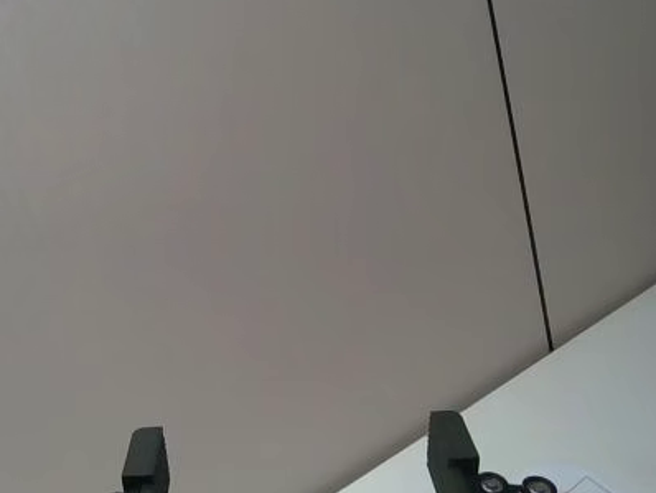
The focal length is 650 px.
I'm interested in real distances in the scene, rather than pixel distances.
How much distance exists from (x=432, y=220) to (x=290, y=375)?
0.489ft

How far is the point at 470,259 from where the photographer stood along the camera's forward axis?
500 mm

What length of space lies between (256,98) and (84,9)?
0.359ft

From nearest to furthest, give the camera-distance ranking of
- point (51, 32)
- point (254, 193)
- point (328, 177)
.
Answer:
1. point (51, 32)
2. point (254, 193)
3. point (328, 177)

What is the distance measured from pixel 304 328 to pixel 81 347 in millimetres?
145

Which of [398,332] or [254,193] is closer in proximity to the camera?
[254,193]

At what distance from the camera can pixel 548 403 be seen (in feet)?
1.621

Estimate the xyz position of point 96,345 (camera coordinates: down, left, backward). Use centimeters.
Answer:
(5.7, 13.2, -36.2)

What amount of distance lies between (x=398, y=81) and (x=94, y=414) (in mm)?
284

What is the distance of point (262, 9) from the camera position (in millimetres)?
377

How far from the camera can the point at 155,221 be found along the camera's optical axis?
0.367 metres

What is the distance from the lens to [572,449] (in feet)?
1.471

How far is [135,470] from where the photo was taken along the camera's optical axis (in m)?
0.164

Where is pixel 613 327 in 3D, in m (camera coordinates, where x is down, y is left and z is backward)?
(0.066, -0.234, -0.562)

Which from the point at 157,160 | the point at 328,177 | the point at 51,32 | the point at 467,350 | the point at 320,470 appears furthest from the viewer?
the point at 467,350

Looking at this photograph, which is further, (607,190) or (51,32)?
(607,190)

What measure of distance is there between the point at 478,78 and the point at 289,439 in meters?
0.286

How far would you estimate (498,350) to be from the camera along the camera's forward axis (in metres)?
0.533

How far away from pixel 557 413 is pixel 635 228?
20.5 centimetres

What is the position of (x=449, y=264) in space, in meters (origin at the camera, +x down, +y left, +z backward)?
(0.013, -0.088, -0.490)

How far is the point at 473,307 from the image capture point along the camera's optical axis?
0.511 m

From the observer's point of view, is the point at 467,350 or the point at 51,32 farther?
the point at 467,350

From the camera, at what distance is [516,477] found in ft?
1.427
